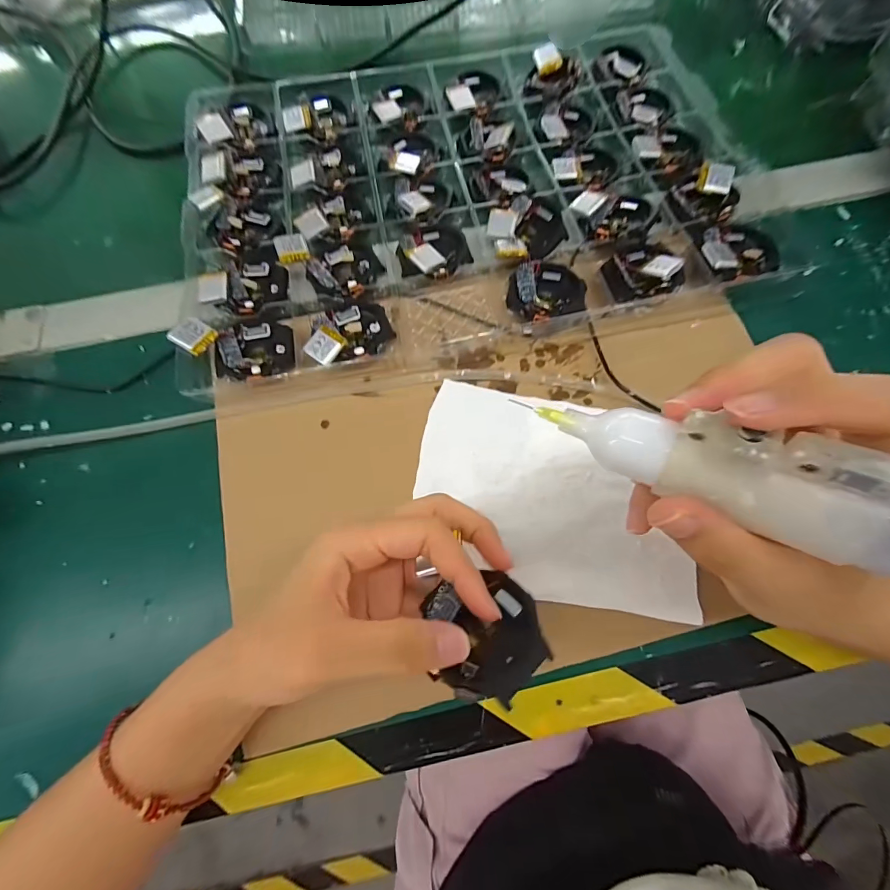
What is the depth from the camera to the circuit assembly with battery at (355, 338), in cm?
26.3
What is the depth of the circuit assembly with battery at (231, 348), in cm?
25.5
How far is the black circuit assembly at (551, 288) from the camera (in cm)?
26.9
